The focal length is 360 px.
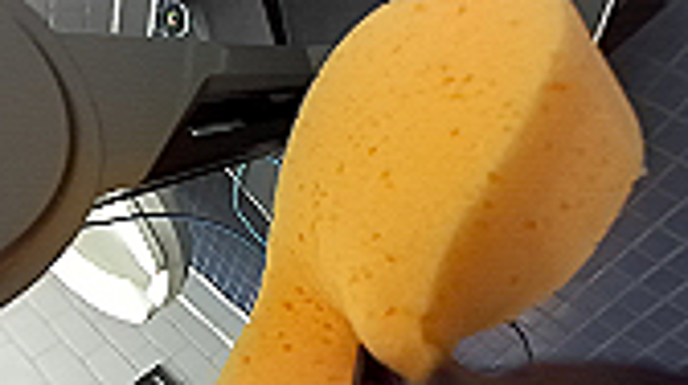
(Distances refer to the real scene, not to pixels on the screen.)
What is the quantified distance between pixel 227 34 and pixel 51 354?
3.468 ft

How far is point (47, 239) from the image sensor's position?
113 mm

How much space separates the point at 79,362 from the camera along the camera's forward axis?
1028 millimetres

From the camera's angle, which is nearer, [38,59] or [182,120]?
[38,59]

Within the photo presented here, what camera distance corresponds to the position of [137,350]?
1075 millimetres

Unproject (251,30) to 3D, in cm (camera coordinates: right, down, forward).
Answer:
(-12.6, -25.3, 54.6)

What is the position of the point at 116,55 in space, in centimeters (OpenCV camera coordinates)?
(-10.5, -6.8, 17.1)

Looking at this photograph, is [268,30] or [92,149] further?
[268,30]

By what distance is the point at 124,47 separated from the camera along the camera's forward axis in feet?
0.57

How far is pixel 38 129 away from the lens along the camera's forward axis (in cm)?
11.5

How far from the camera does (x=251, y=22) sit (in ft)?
1.78

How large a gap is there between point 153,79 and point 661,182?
25.66 inches

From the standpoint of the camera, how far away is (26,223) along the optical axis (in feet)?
0.35

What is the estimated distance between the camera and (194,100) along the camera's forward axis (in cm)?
20.4

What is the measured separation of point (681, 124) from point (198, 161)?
60.6cm

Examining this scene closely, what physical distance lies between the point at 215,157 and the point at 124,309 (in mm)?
658

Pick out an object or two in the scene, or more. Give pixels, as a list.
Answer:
- orange sponge (440,186)

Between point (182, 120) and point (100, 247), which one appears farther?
point (100, 247)
